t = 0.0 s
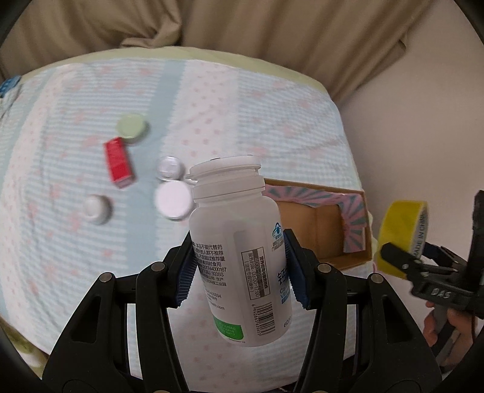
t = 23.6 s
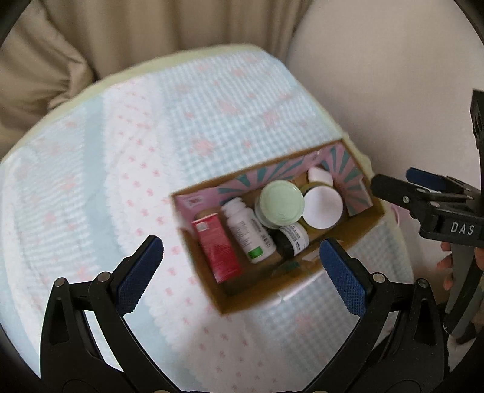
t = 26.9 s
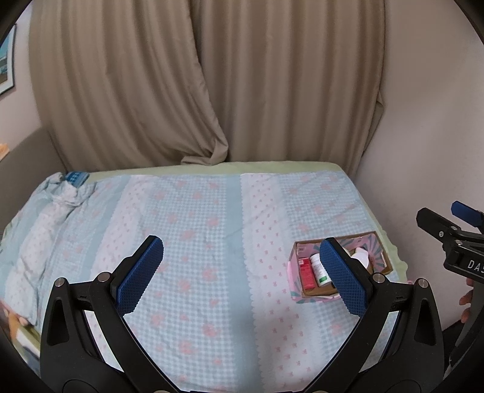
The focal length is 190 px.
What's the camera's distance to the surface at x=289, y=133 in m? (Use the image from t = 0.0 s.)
0.479 m

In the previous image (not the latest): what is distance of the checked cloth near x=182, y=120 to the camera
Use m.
0.378 m

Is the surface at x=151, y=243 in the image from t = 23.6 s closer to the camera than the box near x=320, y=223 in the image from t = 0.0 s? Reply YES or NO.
YES

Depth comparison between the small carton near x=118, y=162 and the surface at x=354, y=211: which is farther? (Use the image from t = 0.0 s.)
the surface at x=354, y=211

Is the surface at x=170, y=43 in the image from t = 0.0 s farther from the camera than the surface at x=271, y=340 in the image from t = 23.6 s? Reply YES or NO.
YES

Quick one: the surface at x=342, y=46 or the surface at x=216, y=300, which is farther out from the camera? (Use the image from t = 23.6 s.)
the surface at x=342, y=46

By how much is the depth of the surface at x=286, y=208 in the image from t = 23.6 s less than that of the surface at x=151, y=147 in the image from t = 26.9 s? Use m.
0.733 m

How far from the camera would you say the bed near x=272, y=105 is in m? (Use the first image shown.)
0.497 m

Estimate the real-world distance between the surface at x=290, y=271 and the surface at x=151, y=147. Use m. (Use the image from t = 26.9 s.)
0.972 m

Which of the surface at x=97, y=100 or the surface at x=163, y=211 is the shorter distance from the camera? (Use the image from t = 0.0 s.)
the surface at x=163, y=211

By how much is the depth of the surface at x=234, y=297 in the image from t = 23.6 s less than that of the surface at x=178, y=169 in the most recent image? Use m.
0.662 m

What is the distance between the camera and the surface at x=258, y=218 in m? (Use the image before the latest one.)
0.283 m

